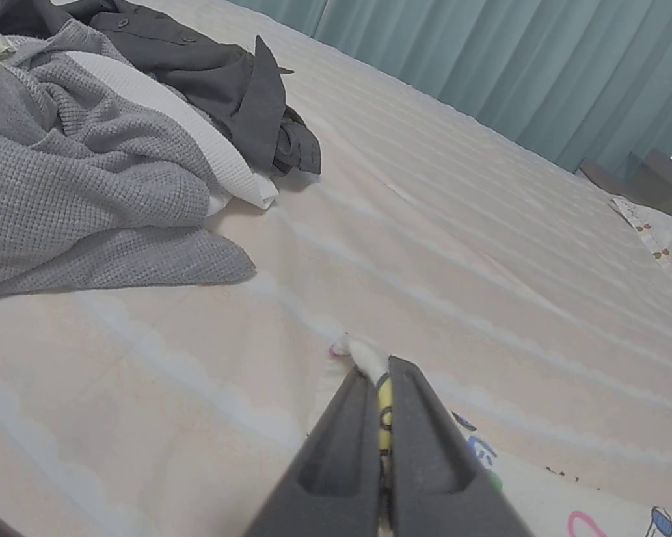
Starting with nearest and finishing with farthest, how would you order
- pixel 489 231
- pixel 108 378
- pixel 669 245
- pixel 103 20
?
pixel 108 378 < pixel 103 20 < pixel 489 231 < pixel 669 245

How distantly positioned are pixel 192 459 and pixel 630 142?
5.724 feet

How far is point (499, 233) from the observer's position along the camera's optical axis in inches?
16.35

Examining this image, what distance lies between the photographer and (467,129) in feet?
2.597

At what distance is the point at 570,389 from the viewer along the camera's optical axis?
0.253 meters

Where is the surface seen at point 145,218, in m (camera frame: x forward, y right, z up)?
(0.190, -0.115, 0.026)

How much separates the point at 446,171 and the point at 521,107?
0.923 metres

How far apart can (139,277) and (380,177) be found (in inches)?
11.70

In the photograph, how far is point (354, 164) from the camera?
16.00 inches

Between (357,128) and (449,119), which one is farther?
(449,119)

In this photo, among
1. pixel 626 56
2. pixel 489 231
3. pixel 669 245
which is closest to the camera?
pixel 489 231

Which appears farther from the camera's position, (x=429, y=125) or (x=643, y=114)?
(x=643, y=114)

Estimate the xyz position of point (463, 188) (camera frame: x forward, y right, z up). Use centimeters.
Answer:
(48.4, 19.6, 11.9)

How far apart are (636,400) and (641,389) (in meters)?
0.024

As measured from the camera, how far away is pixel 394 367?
0.093 m

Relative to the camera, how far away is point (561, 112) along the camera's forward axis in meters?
1.059

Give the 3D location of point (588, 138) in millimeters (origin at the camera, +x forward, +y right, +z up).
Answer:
(1123, 1082, 512)

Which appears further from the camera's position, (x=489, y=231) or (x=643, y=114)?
(x=643, y=114)

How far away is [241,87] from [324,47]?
33.64 inches

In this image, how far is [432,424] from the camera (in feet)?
0.239

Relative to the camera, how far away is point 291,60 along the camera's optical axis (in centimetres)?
66.6

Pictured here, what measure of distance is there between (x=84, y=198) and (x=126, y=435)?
0.406 feet

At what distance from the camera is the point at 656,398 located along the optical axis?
0.892ft
